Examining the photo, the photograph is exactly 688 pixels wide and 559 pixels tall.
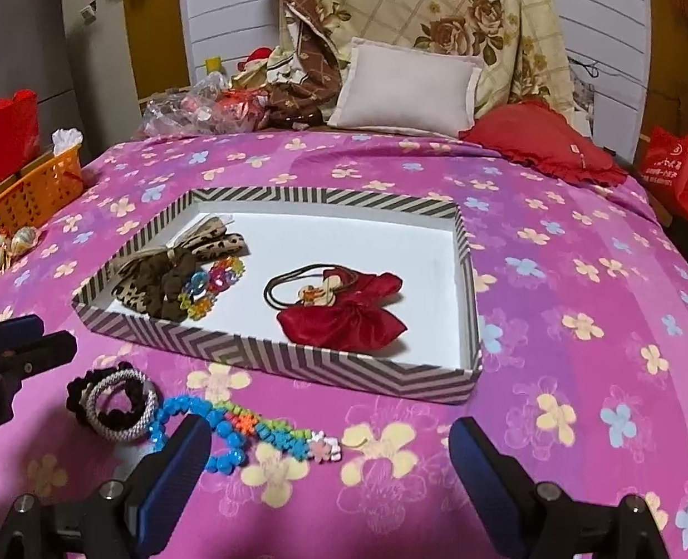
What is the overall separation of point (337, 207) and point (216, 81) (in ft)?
3.154

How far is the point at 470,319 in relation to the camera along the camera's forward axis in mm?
222

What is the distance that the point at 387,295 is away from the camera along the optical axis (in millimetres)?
281

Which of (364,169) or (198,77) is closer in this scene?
(364,169)

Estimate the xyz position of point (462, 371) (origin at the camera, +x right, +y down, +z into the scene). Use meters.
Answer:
(0.066, 0.049, 0.176)

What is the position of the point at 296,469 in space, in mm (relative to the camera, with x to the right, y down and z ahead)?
(-26, 104, 167)

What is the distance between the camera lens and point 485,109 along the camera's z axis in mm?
894

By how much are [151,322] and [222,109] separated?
3.092ft

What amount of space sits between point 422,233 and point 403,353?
0.558ft

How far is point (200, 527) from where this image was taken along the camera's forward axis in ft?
0.440

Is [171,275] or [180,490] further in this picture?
[171,275]

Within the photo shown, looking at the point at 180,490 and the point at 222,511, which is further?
the point at 222,511

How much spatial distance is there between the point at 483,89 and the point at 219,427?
1114 millimetres

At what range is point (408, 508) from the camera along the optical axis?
14.7 centimetres

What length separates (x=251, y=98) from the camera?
0.955 meters

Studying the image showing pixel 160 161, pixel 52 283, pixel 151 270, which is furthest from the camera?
pixel 160 161

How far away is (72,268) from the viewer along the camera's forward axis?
0.346 meters

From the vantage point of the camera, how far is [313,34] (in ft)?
2.827

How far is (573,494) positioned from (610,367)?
5.01 inches

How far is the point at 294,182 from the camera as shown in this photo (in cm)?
49.3

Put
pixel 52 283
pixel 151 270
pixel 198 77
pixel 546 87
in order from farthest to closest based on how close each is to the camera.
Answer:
1. pixel 198 77
2. pixel 546 87
3. pixel 52 283
4. pixel 151 270

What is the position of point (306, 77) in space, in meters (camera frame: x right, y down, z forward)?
(-0.105, -0.639, 0.931)

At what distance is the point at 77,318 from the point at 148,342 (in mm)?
126
